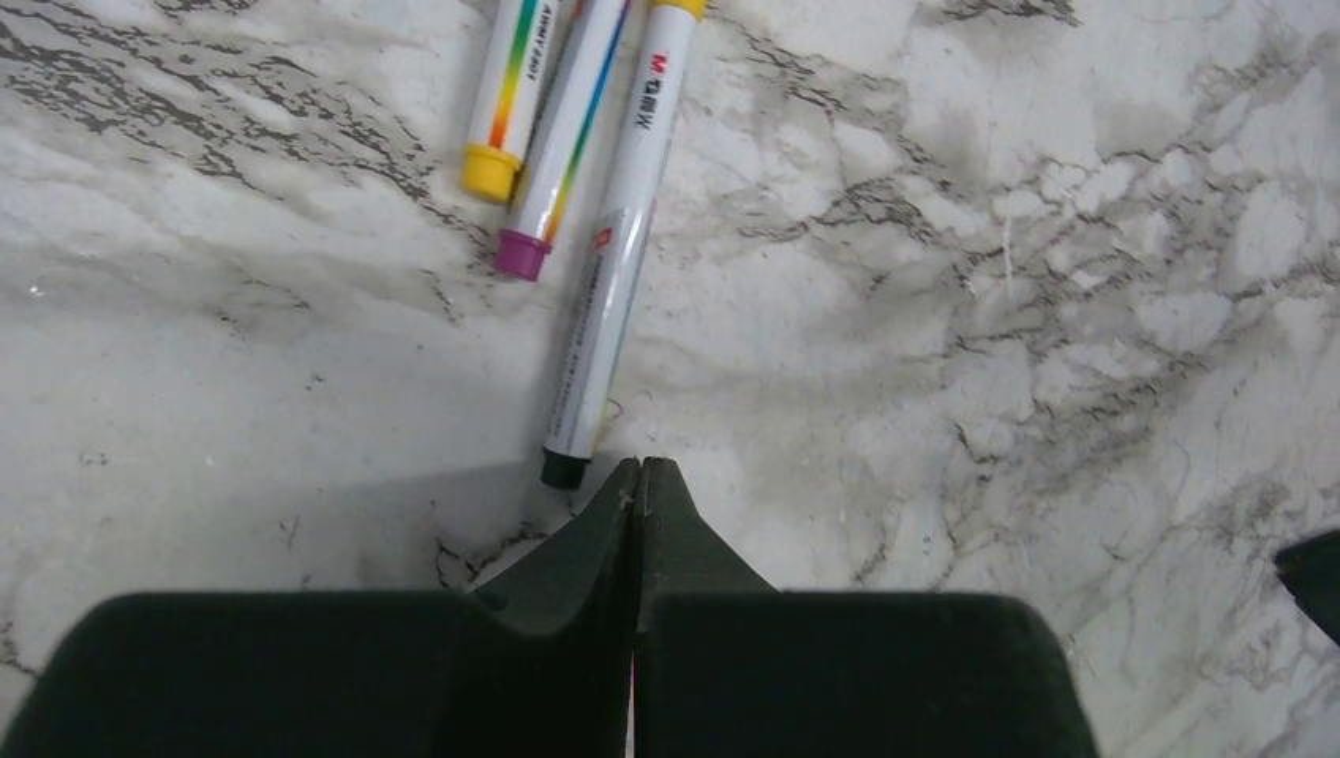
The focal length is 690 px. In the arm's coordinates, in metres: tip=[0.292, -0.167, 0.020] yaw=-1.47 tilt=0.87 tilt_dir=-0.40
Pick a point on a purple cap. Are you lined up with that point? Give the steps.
Purple cap: at (523, 251)
Where the gripper would land if it went straight down: (623, 463)
Error right in the picture ≈ -0.025 m
Error up in the picture ≈ 0.047 m
Picture right, in the arm's axes = (cos(yaw), sin(yaw)) = (cos(-1.47), sin(-1.47)) = (0.101, -0.995)
Picture up, in the arm's axes = (-sin(yaw), cos(yaw)) = (0.995, 0.101)
Move = error right × picture right + error up × picture up = -0.025 × (0.101, -0.995) + 0.047 × (0.995, 0.101) = (0.044, 0.030) m
Target = tip + move = (0.292, -0.167) + (0.044, 0.030) = (0.336, -0.137) m
Length of the move = √(0.044² + 0.030²) = 0.053 m
Lined up (within 0.02 m)? 0.053 ≥ 0.02, so no
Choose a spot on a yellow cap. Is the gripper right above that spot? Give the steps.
Yellow cap: at (490, 169)
Where the gripper would land if it went straight down: (623, 463)
Error right in the picture ≈ -0.032 m
Error up in the picture ≈ 0.062 m
Picture right, in the arm's axes = (cos(yaw), sin(yaw)) = (cos(-1.47), sin(-1.47)) = (0.101, -0.995)
Picture up, in the arm's axes = (-sin(yaw), cos(yaw)) = (0.995, 0.101)
Move = error right × picture right + error up × picture up = -0.032 × (0.101, -0.995) + 0.062 × (0.995, 0.101) = (0.058, 0.038) m
Target = tip + move = (0.292, -0.167) + (0.058, 0.038) = (0.350, -0.129) m
Length of the move = √(0.058² + 0.038²) = 0.069 m
Lined up (within 0.02 m)? 0.069 ≥ 0.02, so no
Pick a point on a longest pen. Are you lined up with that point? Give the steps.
Longest pen: at (667, 78)
Where the gripper would land if it went straight down: (623, 463)
Error right in the picture ≈ 0.004 m
Error up in the picture ≈ 0.082 m
Picture right, in the arm's axes = (cos(yaw), sin(yaw)) = (cos(-1.47), sin(-1.47)) = (0.101, -0.995)
Picture up, in the arm's axes = (-sin(yaw), cos(yaw)) = (0.995, 0.101)
Move = error right × picture right + error up × picture up = 0.004 × (0.101, -0.995) + 0.082 × (0.995, 0.101) = (0.082, 0.004) m
Target = tip + move = (0.292, -0.167) + (0.082, 0.004) = (0.374, -0.163) m
Length of the move = √(0.082² + 0.004²) = 0.082 m
Lined up (within 0.02 m)? 0.082 ≥ 0.02, so no
